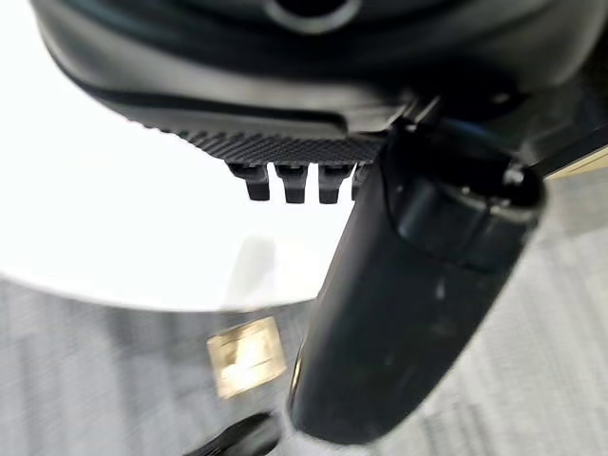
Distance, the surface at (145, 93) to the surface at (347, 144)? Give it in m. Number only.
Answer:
0.042
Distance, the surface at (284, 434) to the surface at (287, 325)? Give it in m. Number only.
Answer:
0.237
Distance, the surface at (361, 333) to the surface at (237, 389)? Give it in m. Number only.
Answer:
0.716
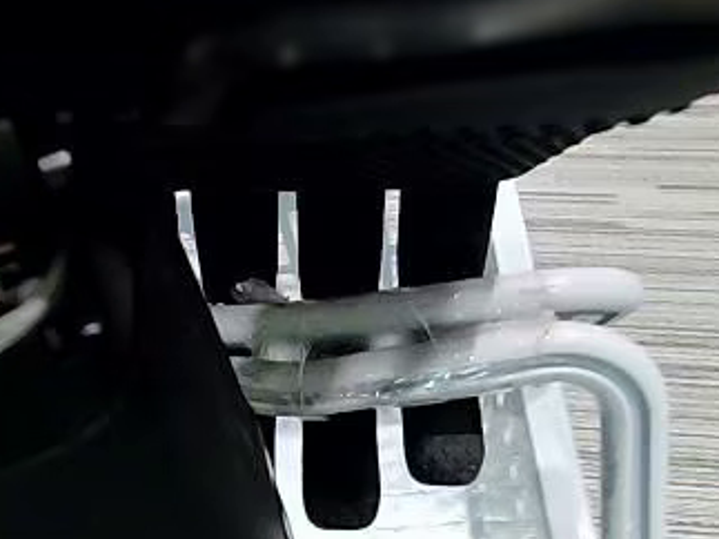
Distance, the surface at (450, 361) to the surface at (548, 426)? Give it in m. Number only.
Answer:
0.168
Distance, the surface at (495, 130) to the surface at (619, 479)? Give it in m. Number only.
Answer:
0.074
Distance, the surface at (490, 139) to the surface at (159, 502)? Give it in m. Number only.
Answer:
0.049
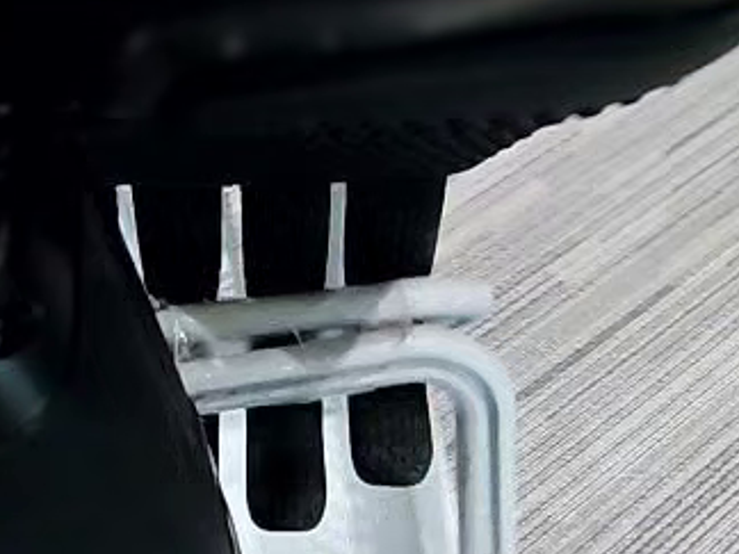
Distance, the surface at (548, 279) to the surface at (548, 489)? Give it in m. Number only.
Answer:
0.234
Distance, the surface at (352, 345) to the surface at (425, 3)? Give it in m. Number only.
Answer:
0.053
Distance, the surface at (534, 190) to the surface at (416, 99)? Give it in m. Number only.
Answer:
0.792
